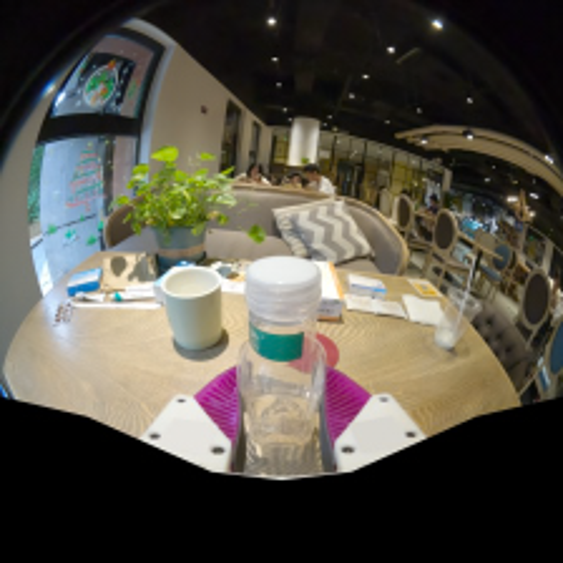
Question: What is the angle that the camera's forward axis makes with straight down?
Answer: 61°

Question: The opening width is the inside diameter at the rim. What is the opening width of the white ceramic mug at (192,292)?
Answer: 7.9 cm

